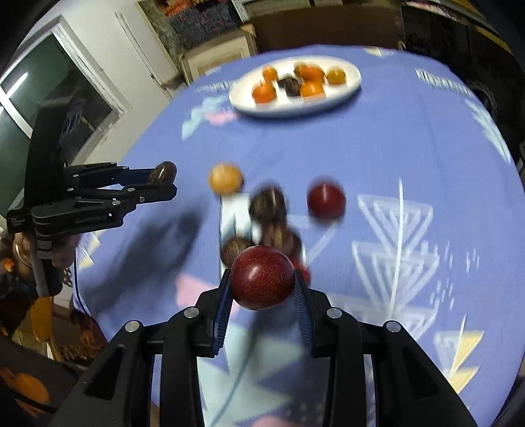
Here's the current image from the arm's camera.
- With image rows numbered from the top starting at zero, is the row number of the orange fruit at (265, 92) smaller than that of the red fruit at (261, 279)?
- Yes.
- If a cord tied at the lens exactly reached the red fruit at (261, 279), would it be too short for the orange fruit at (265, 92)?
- Yes.
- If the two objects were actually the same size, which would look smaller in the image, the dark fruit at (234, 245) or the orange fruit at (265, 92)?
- The orange fruit.
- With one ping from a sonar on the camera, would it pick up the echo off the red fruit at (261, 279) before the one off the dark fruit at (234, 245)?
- Yes.
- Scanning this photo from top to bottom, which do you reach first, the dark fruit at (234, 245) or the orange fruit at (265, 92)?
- The orange fruit.
